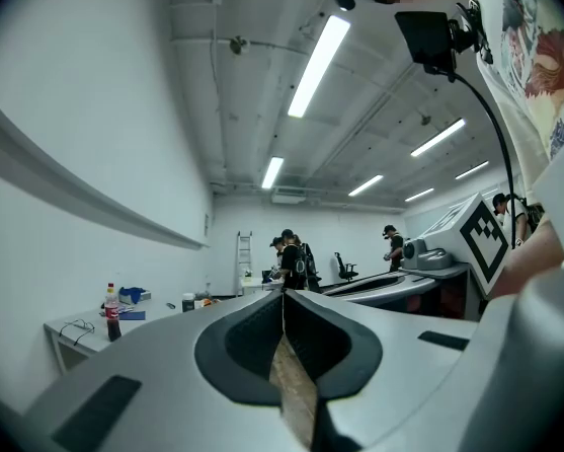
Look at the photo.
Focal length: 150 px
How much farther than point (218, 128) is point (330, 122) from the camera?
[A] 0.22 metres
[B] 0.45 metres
B
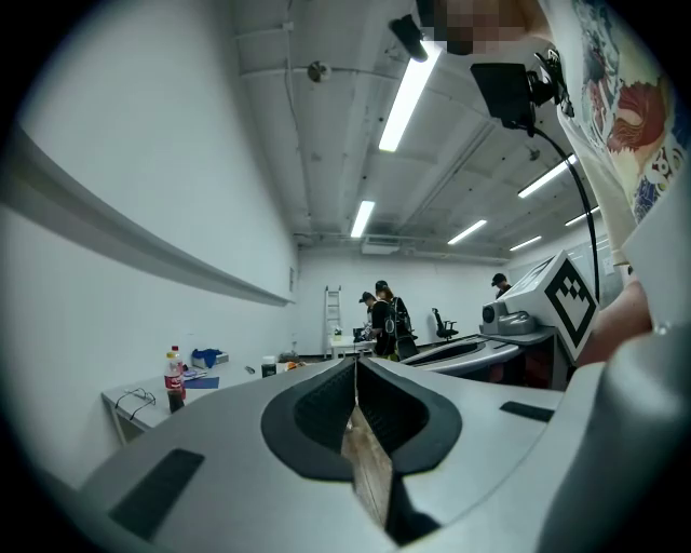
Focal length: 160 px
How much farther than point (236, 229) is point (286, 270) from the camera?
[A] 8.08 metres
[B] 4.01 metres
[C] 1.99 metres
C
